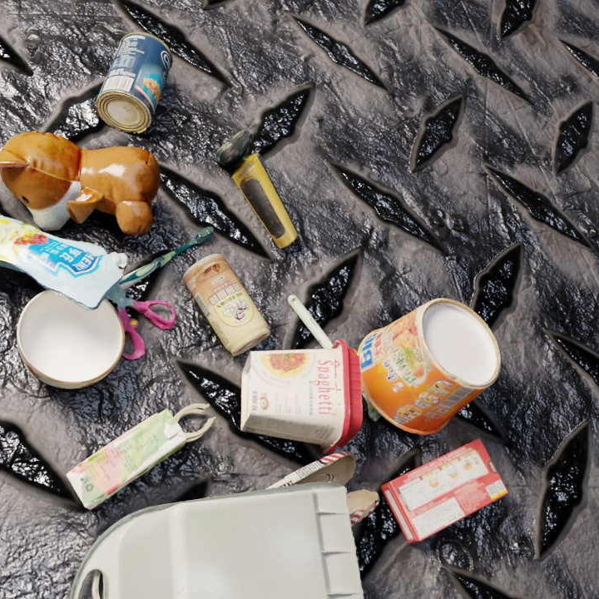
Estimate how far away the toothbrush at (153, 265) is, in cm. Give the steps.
Opposite edges: (115, 303), (209, 226)
Physical span across the view: about 14.8 cm
Span in pixels = sqrt((209 - 115)^2 + (303 - 226)^2) = 122 px
Focal length: about 760 px
Depth = focal length * physical span / span in pixels = 760 * 14.8 / 122 = 92.2 cm
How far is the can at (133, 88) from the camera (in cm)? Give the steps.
Opposite edges: (153, 35), (117, 129)
Physical span across the view: about 13.2 cm
Span in pixels = sqrt((153 - 117)^2 + (129 - 35)^2) = 101 px
Depth = focal length * physical span / span in pixels = 760 * 13.2 / 101 = 99.3 cm
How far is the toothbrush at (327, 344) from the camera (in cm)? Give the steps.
Opposite edges: (290, 295), (379, 418)
Physical span across the view: about 19.2 cm
Span in pixels = sqrt((379 - 290)^2 + (418 - 295)^2) = 152 px
Depth = focal length * physical span / span in pixels = 760 * 19.2 / 152 = 96.0 cm
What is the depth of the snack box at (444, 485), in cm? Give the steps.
Opposite edges: (394, 516), (494, 466)
Physical span across the view: about 13.7 cm
Span in pixels = sqrt((494 - 394)^2 + (516 - 466)^2) = 112 px
Depth = focal length * physical span / span in pixels = 760 * 13.7 / 112 = 93.0 cm
